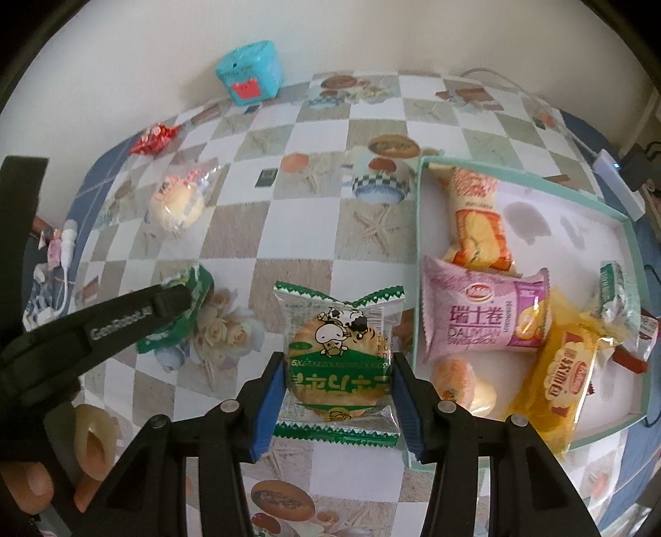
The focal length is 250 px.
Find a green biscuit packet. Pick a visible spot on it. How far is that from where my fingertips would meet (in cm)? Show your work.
Where the fingertips would meet: pixel (337, 361), depth ≈ 12.9 cm
Green biscuit packet: pixel (338, 345), depth ≈ 10.5 cm
Forward = object depth − fingertip depth = 10.5 − 12.9 = -2.4 cm
Right of the fingertips ≈ 0.0 cm
Down from the fingertips ≈ -1.4 cm
Straight-line distance = √(forward² + right² + down²) = √((-2.4)² + 0.0² + (-1.4)²) = 2.8 cm
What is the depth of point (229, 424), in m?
0.066
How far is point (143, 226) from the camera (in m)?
0.253
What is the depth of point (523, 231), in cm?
17.9
